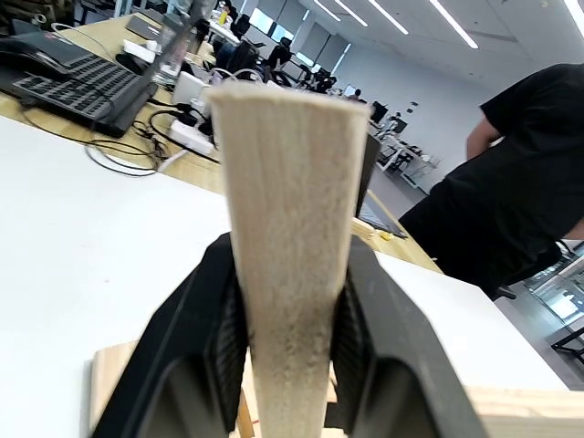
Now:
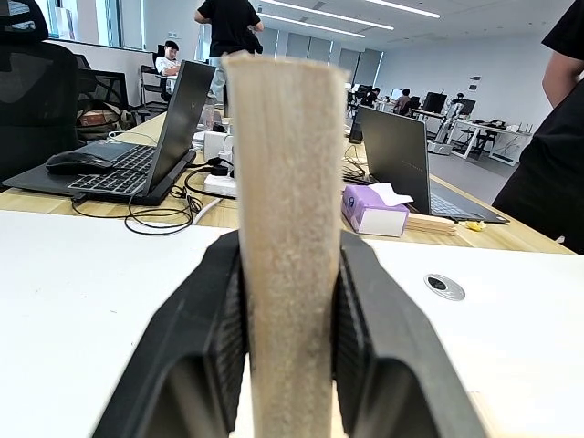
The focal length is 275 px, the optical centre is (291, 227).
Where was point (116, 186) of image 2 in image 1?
[73, 101]
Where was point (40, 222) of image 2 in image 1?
out of view
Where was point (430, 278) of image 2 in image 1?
hidden
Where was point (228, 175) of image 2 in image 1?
[196, 127]
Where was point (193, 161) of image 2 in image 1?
[156, 97]
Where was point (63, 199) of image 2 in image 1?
[6, 97]
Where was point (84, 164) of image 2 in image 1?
[35, 62]
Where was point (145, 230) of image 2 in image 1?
[109, 165]
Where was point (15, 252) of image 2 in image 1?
out of view
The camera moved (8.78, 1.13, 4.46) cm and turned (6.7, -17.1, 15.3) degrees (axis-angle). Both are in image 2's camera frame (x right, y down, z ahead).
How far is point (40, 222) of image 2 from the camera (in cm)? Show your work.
Match in image 1: out of view, so can't triangulate
Depth ≈ 43.0 cm
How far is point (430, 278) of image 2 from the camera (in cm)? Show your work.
Match in image 1: hidden, so can't triangulate
Depth ≈ 46.9 cm
